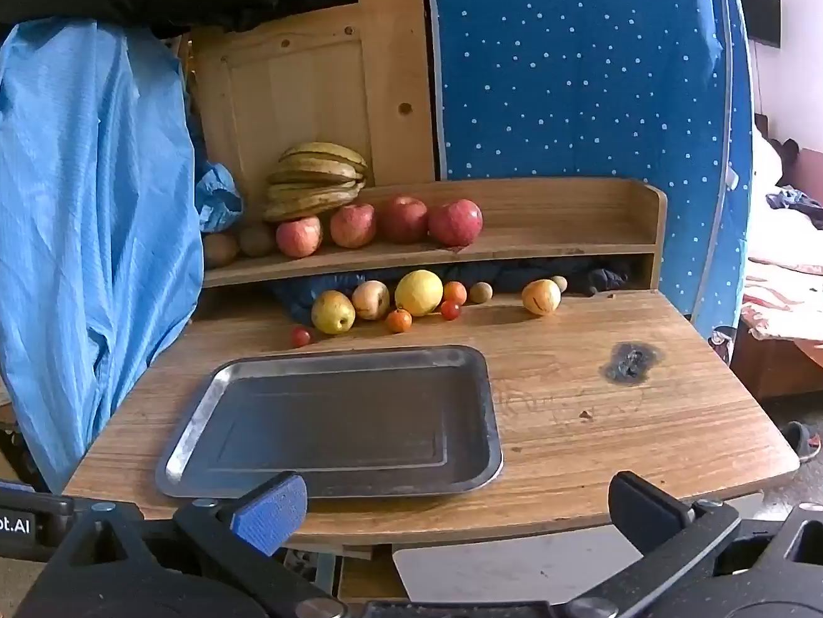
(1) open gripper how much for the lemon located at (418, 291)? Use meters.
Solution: 0.056m
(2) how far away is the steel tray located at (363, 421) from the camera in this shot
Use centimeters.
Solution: 41.8cm
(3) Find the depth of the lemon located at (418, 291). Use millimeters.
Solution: 557mm
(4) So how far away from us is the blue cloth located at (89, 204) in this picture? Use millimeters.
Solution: 378mm
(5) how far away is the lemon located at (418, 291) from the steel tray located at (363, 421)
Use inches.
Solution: 7.9in
